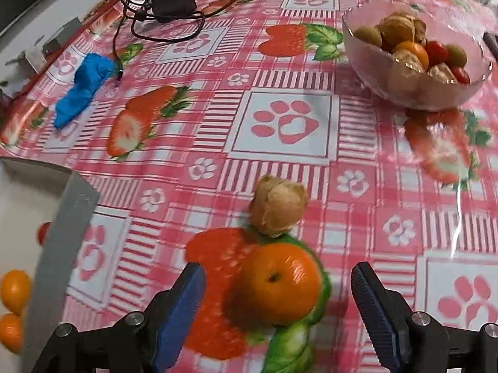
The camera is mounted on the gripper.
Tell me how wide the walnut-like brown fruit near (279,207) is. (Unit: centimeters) That'd be about 2.8 centimeters.
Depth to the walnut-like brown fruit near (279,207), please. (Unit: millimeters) Depth: 129 millimeters.
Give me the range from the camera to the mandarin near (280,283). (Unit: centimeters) Somewhere near 10.5 centimeters.
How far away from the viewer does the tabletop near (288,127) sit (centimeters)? 18.0 centimeters or so.
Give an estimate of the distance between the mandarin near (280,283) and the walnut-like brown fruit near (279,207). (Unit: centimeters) Looks like 3.9 centimeters.
